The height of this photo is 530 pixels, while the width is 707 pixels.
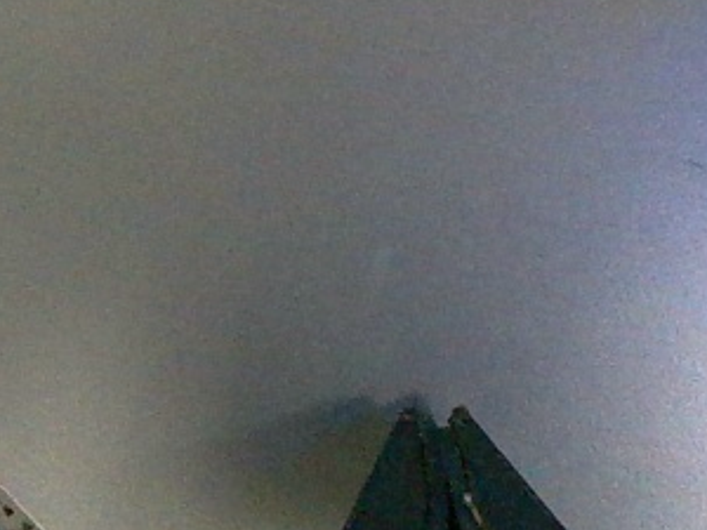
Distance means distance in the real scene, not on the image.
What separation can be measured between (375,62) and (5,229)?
51 mm

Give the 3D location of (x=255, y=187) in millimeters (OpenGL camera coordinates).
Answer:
(-12, 9, -113)

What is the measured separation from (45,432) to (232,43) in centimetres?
5.4

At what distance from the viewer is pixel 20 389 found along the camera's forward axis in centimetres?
11.8

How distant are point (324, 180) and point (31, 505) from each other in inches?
2.21

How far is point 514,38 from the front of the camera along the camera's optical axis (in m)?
0.110

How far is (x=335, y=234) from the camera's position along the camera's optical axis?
0.365 feet

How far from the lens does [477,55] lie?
11.0 centimetres

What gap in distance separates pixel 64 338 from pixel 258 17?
1.82 inches

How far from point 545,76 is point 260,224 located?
3.8cm

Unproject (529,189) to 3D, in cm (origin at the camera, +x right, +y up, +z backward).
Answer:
(2.0, 0.9, -10.9)

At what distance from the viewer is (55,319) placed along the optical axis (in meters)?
0.117

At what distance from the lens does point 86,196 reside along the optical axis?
11.6cm

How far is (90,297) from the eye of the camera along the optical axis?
0.379ft

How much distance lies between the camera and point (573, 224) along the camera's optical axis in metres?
0.108

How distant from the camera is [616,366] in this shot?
10.7 centimetres

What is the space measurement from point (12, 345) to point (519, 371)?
6.3cm

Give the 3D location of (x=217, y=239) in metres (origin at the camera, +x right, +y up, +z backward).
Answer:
(-0.016, 0.003, -0.113)
